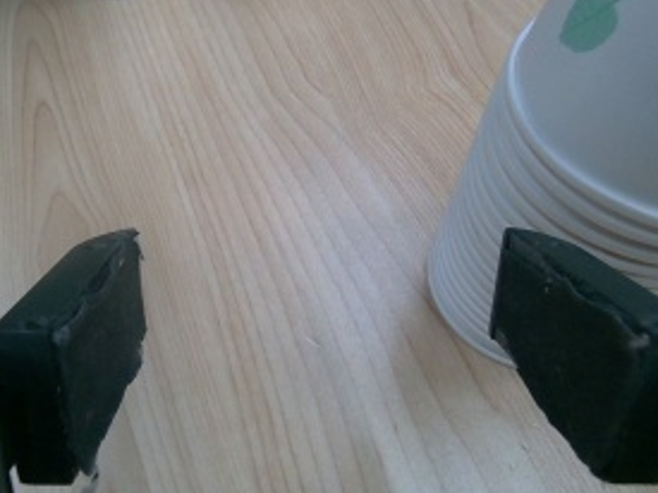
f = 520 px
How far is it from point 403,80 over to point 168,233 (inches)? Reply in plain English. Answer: Around 5.2 inches, point to point.
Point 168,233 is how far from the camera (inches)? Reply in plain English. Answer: Looks like 8.2 inches.
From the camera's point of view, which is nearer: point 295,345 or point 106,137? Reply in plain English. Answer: Point 295,345 is in front.
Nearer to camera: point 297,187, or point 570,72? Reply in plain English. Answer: Closer: point 570,72
